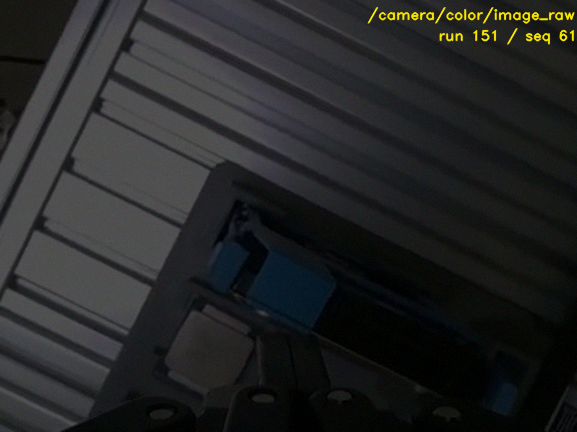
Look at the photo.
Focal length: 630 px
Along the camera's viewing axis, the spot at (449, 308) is 0.39 m out.
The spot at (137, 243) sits 0.37 m from the camera.
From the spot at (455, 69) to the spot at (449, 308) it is 0.14 m.
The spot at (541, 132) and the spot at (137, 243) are 0.25 m apart.
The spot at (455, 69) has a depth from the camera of 0.38 m.
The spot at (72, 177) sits 0.37 m from the camera.
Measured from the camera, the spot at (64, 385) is 0.38 m away.
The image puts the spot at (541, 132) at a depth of 0.38 m.
